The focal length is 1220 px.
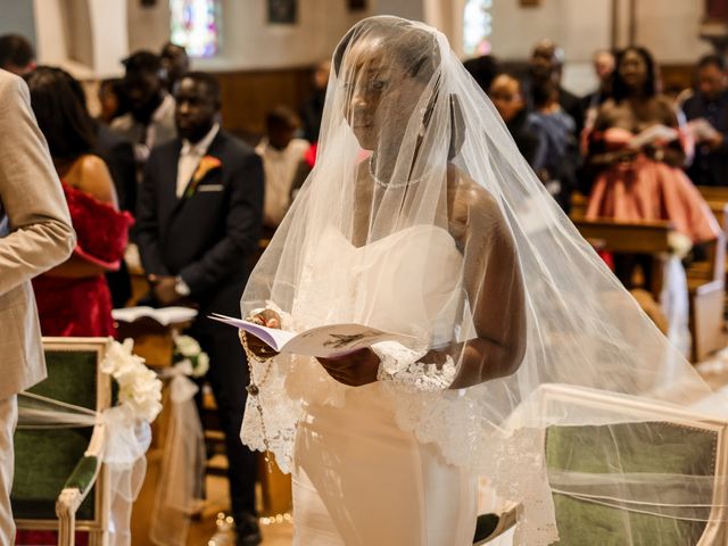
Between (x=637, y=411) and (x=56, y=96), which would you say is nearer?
(x=637, y=411)

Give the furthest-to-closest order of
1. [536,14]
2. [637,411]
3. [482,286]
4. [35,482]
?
1. [536,14]
2. [35,482]
3. [637,411]
4. [482,286]

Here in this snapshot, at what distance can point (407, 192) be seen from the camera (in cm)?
263

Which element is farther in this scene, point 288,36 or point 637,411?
point 288,36

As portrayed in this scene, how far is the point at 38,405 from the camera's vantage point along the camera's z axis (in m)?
3.71

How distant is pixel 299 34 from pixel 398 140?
15408 mm

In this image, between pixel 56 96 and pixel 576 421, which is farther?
pixel 56 96

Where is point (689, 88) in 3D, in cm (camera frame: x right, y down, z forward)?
(421, -239, 1573)

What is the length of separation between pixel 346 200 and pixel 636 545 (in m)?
1.13

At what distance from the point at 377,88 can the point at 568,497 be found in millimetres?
1209

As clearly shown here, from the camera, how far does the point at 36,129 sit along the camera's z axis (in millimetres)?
2867

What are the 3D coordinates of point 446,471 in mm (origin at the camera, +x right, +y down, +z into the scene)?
(181, 435, 2672)

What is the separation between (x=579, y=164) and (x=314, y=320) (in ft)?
18.4

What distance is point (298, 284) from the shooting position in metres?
2.86

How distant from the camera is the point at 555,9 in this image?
1691cm

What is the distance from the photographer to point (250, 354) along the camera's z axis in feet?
9.07

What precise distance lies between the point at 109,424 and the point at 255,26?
13723 millimetres

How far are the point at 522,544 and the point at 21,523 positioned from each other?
5.28ft

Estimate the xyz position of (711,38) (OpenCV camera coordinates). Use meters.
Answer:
(4.59, -3.10, 16.09)

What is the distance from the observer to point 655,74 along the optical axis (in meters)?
7.57

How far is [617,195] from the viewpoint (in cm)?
765

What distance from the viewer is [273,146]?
26.1ft

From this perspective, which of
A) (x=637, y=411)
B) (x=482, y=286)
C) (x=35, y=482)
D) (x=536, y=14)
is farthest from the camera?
(x=536, y=14)
